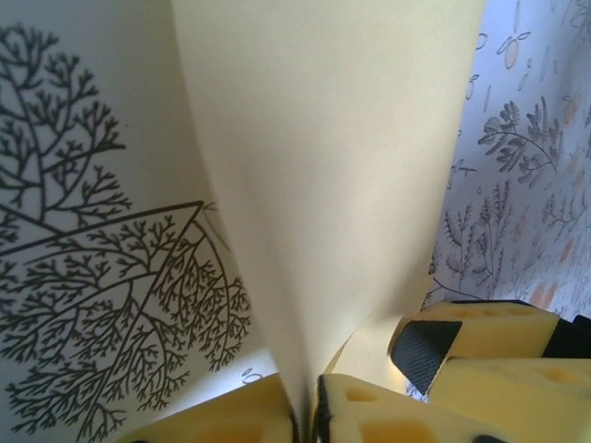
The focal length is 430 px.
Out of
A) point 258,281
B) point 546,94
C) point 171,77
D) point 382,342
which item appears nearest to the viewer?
point 171,77

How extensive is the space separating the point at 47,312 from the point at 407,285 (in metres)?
0.111

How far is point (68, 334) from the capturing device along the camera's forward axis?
69 millimetres

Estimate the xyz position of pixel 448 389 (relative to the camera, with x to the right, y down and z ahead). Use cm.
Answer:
(4.2, 4.6, 11.6)

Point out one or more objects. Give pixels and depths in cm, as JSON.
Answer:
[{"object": "sheet", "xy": [333, 133], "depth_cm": 9.8}]

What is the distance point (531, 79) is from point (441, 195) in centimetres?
6.7

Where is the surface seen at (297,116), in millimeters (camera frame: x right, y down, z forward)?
(0, -21, 88)

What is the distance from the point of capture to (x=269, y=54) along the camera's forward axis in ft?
0.261

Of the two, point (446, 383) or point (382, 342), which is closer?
point (446, 383)

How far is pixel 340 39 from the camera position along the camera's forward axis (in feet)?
0.296

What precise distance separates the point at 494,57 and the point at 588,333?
10.3cm

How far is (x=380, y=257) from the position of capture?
0.128 meters

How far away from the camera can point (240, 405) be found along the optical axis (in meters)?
0.074

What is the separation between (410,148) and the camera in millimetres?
121

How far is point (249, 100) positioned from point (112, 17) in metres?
0.026

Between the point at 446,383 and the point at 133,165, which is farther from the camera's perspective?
the point at 446,383

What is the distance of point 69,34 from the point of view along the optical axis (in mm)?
57

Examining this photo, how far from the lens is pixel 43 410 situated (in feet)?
0.231
